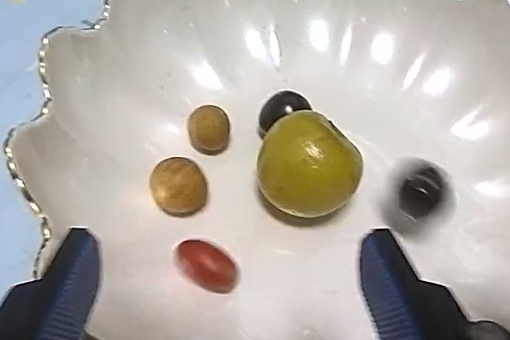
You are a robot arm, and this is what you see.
From the camera's view, to catch the green fruit near (308, 167) before it topples sideways into the red cherry tomato near (205, 261), put the support on its left or right side?
left

If I'm facing the camera, should I look to my left or right of the green fruit near (308, 167) to find the red cherry tomato near (205, 261)?
right

Scanning this photo from top to bottom, which do you reach first, the green fruit near (308, 167) or the red cherry tomato near (205, 261)?
the green fruit

Sweeping upward from the bottom border of the picture, would the green fruit near (308, 167) be reached before the red cherry tomato near (205, 261)?
no

